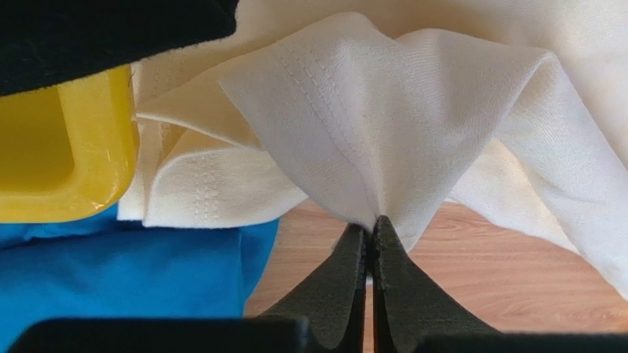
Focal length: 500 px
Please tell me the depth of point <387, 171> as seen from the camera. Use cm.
14.5cm
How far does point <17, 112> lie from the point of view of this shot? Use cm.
12.7cm
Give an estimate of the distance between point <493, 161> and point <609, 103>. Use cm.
5.4cm
